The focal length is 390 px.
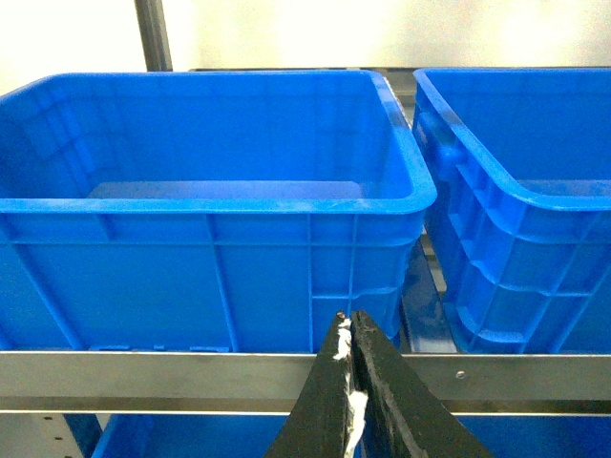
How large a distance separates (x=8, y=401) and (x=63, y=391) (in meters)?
0.061

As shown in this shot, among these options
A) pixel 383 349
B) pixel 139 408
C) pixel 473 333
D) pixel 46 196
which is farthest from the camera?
pixel 46 196

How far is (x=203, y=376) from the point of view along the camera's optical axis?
32.6cm

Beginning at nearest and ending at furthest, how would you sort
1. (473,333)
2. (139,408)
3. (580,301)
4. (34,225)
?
(34,225) → (580,301) → (473,333) → (139,408)

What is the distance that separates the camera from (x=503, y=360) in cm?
31.3

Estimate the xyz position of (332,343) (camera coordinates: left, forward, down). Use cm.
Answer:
(-0.4, 8.5, 2.4)

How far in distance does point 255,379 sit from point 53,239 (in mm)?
186

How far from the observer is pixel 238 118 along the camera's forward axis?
0.514 m

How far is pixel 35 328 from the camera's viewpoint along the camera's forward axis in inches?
11.99

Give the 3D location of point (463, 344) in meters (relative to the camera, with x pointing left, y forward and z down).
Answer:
(-0.129, 0.329, 0.092)

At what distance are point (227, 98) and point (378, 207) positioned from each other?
1.151ft

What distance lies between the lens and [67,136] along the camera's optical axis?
509 mm

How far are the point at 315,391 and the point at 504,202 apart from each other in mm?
226

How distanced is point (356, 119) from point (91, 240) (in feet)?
1.200

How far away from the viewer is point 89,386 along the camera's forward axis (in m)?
0.337

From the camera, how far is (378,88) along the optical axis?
42.1 centimetres

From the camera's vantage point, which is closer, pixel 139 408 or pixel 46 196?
pixel 139 408

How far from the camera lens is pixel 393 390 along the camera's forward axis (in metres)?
0.070

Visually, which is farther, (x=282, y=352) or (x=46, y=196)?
(x=46, y=196)

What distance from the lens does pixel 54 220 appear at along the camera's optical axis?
0.236 meters

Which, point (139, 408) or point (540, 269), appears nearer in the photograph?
point (540, 269)

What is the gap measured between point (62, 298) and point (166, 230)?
0.117 meters

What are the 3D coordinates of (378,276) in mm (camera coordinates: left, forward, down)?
(-45, 268, 27)
